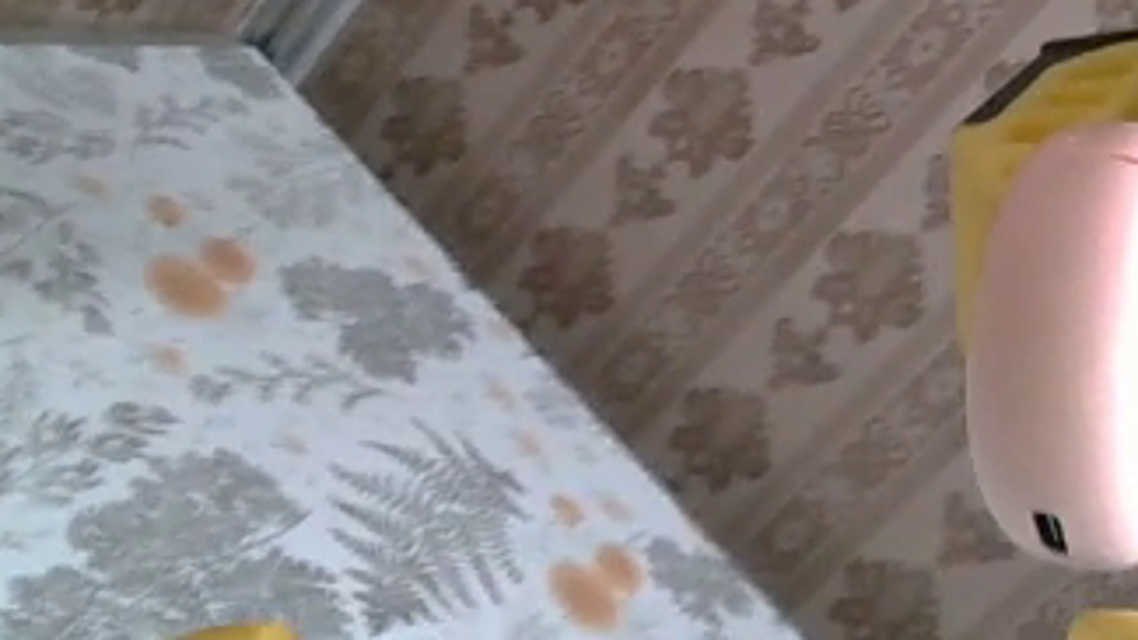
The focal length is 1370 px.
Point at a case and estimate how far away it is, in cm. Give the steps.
Location: (1097, 337)
Opposite edges: (1094, 124), (1094, 568)
Span in the image = 568 - 124 = 444 px
Actual span ≈ 4.9 cm
Distance = focal length * actual span / span in the image = 1370 * 4.9 / 444 = 15.1 cm
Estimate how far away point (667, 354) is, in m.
0.851
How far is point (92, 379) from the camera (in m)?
0.552
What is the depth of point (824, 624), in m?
0.822
